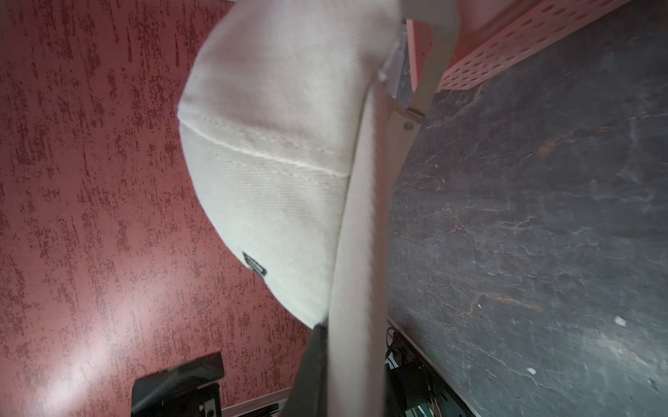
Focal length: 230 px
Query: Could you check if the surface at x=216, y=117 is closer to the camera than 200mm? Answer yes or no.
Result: yes
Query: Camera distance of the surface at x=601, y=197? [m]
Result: 0.215m
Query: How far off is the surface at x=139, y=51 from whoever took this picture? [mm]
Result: 494mm
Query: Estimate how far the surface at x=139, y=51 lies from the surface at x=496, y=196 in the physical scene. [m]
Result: 0.712m
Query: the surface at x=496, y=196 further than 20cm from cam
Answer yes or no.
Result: yes
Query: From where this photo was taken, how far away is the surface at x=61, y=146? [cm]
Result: 47.5cm
